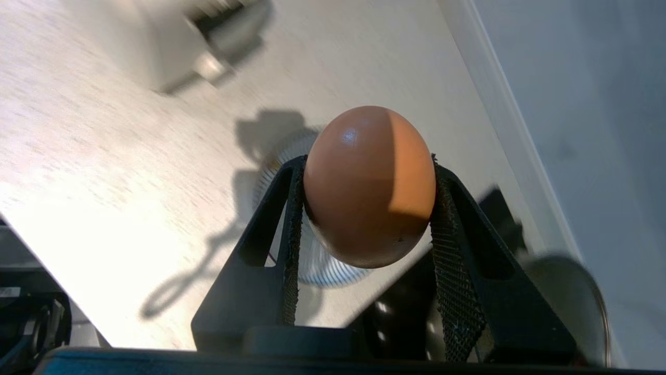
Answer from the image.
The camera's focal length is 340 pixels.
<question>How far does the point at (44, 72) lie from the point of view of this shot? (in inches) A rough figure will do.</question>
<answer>12 in.</answer>
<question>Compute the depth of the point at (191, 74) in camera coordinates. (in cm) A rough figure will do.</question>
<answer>34 cm.</answer>
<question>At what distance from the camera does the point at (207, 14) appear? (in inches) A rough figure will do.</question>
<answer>10 in.</answer>
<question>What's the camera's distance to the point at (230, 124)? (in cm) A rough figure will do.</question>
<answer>38 cm.</answer>
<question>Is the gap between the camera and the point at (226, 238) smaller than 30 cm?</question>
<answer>Nope.</answer>
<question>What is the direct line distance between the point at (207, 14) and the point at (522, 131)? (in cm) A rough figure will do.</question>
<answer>51 cm.</answer>
